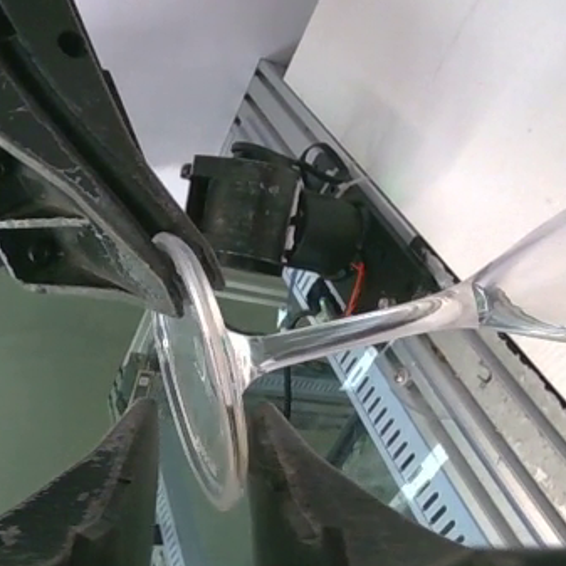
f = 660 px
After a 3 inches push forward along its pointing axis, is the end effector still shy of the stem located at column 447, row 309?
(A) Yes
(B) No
B

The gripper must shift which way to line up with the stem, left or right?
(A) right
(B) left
A

